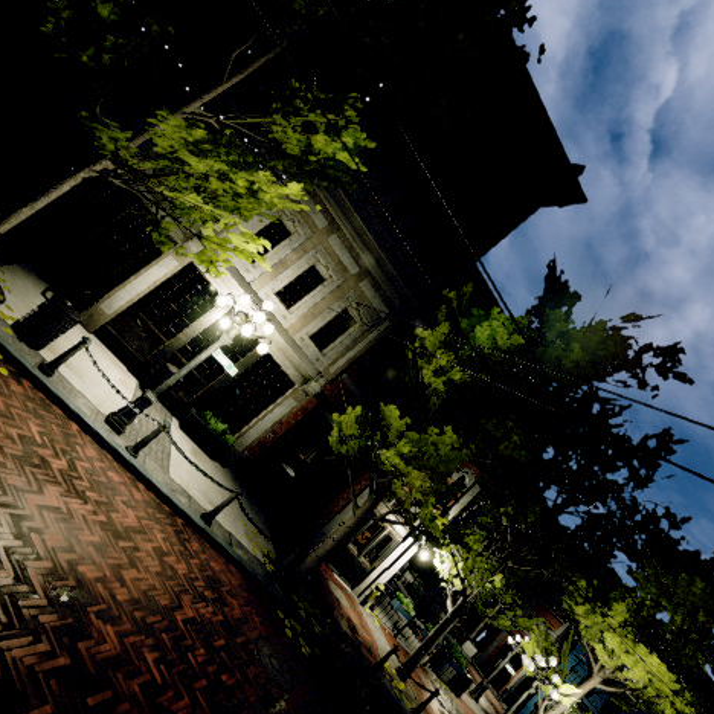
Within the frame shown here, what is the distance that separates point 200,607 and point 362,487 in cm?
894

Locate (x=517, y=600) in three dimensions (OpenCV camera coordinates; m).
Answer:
(11.22, 16.70, 34.48)

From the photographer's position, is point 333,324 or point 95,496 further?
point 333,324

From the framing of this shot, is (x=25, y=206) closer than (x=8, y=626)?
No

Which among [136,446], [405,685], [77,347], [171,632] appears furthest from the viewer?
[405,685]

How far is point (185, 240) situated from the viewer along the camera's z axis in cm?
1266

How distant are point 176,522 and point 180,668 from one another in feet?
10.5

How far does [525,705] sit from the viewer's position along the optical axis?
119ft

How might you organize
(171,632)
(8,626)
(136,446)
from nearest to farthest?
(8,626) → (171,632) → (136,446)

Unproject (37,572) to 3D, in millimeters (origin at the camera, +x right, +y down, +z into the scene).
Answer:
(-3237, 2170, 5310)

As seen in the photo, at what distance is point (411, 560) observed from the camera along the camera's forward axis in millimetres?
21506

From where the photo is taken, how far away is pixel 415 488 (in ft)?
34.1

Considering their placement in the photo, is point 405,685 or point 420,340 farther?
point 405,685

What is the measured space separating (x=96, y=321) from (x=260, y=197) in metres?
6.55

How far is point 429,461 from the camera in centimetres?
1119

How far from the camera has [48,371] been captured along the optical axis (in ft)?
27.4

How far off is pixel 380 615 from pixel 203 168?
1669 centimetres

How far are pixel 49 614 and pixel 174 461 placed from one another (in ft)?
19.5

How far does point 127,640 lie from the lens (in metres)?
5.78

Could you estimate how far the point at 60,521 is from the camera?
625 cm

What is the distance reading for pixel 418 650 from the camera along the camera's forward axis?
14.4 m

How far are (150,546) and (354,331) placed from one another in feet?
27.8

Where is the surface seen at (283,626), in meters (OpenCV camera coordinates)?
(-1.42, 5.22, 10.02)
